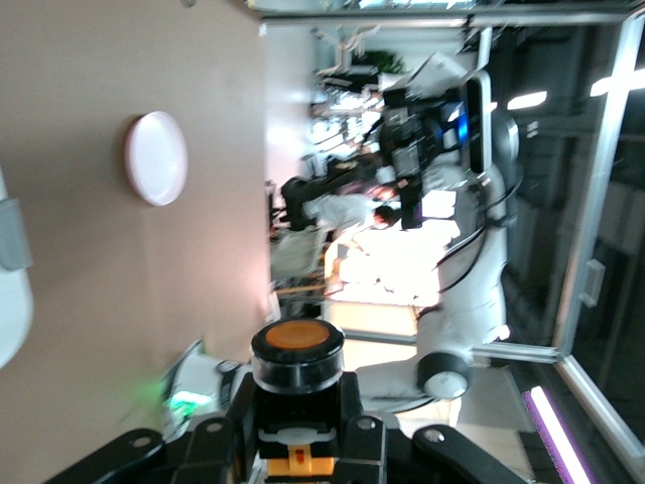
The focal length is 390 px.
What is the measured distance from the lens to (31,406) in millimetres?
559

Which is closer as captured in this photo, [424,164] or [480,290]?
[424,164]

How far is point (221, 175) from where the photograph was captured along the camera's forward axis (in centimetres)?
111.8

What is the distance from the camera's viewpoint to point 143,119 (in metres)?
0.743

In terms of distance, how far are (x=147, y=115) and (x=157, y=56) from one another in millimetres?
138

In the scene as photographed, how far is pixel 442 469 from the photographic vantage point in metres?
0.098

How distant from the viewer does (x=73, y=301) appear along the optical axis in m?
0.618

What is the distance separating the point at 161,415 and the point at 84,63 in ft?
2.413

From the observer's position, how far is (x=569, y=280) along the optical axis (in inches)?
55.11

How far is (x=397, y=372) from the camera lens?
772 mm

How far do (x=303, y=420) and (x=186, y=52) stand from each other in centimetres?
96.4

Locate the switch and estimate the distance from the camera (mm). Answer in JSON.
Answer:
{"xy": [296, 368], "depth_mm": 137}

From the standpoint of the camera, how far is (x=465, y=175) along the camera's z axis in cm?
43.7

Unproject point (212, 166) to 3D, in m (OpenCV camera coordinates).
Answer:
(-0.308, -0.215, 1.058)

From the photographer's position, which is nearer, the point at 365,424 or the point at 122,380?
the point at 365,424

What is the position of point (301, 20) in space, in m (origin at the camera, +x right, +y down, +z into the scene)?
(-0.080, -0.760, 1.306)

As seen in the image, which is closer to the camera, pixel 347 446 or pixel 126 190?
pixel 347 446

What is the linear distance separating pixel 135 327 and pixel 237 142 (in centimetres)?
66.4
